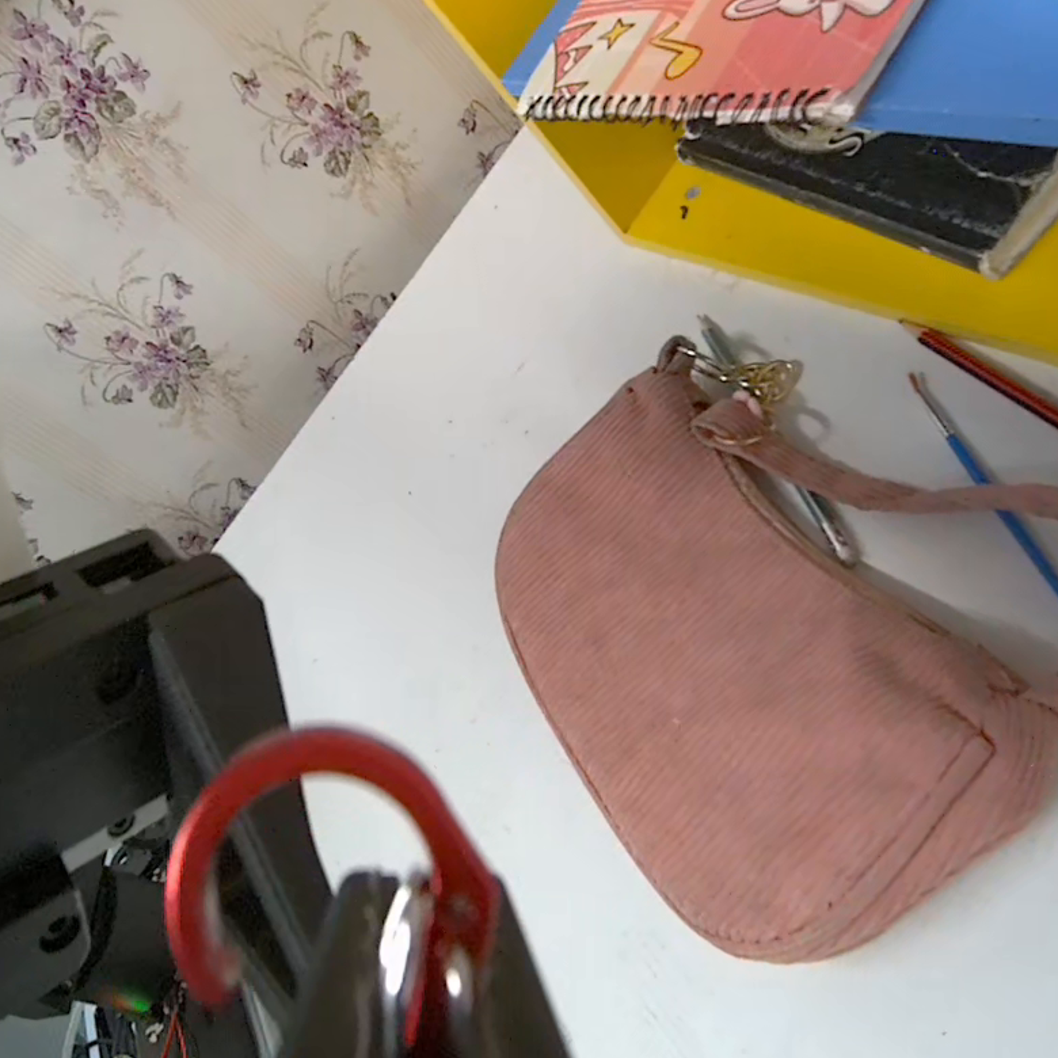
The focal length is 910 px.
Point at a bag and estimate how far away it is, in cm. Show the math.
Pixel: (756, 718)
Opposite edges: (598, 412), (1019, 833)
Size in pixels = √((1019 - 598)² + (833 - 412)²) = 595 px
Real size ≈ 25.2 cm
Distance = focal length · real size / size in pixels = 910 · 25.2 / 595 = 38.5 cm
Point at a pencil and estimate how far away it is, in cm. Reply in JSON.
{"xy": [1027, 399], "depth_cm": 36.4}
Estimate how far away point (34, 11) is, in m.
0.64
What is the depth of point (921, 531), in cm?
37.4
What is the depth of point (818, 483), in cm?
41.3
